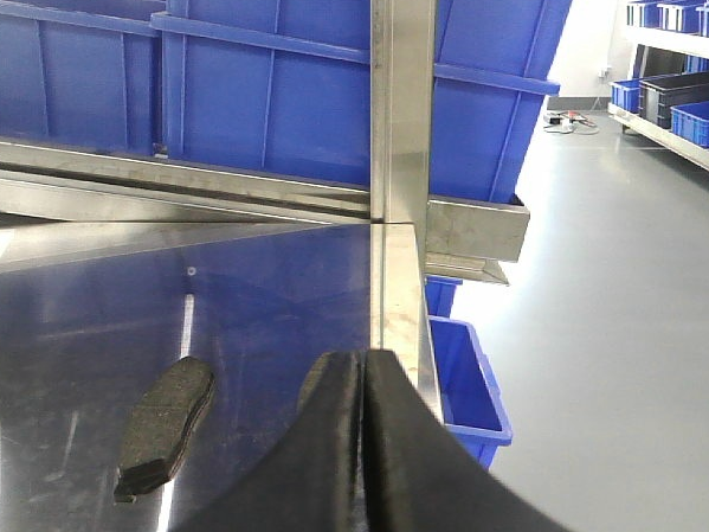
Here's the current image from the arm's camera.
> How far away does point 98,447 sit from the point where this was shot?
Relative to the camera, point 98,447 sits at a depth of 345 millimetres.
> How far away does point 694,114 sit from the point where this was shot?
Relative to the camera, point 694,114 sits at a depth of 3309 millimetres.
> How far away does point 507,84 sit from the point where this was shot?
Relative to the camera, point 507,84 sits at a depth of 672 millimetres.
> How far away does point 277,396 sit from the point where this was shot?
Relative to the camera, point 277,396 sits at a depth of 386 millimetres.
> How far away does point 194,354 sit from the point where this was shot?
Relative to the camera, point 194,354 sits at a depth of 430 millimetres.
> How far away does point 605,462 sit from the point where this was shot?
Relative to the camera, point 605,462 sits at a depth of 1427 millimetres.
